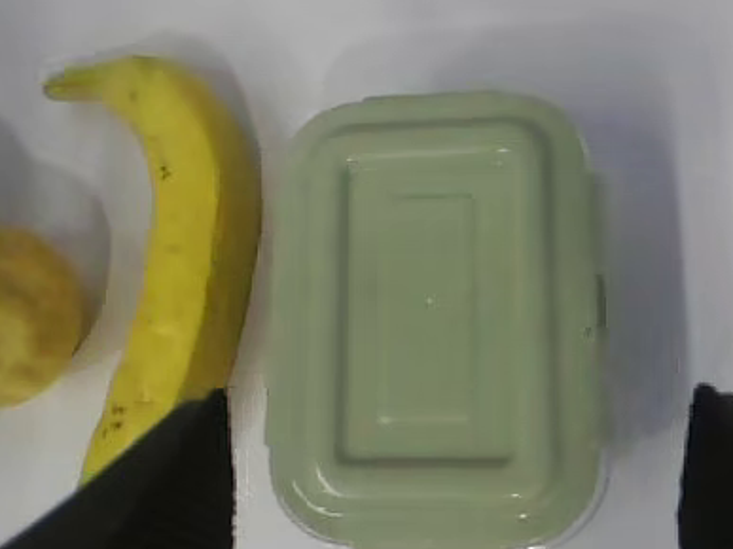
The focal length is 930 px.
Need depth of the banana at (184, 279) from the camera. I need it in centimeters. Format: JSON -> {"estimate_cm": 34.1}
Can you tell how much farther the camera is from the lunch box at (430, 318) than from the spot at (91, 502), in centimeters? Format: JSON -> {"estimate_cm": 19.5}
distance from camera to the spot at (150, 512), in centimeters? Format: JSON -> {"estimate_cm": 9.5}
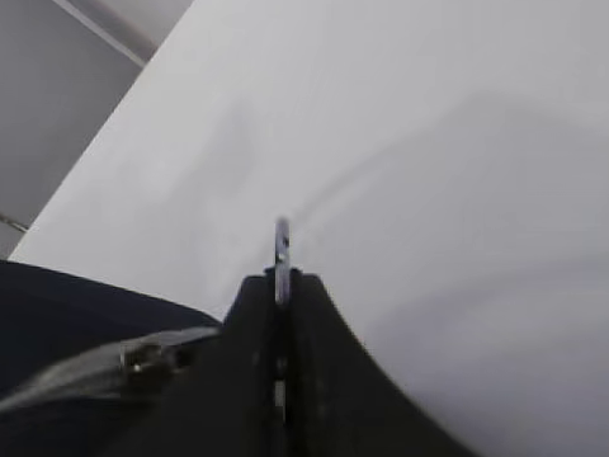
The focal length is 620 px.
Need depth of the spot at (248, 205) from the camera. I need it in centimeters. Format: JSON -> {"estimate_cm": 42.6}
Can you tell how much farther the camera is from the spot at (88, 93) than from the spot at (50, 264), in centimeters? Format: JSON -> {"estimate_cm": 49.8}
distance from camera to the spot at (27, 15), in centimeters? Format: JSON -> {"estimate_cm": 99.1}
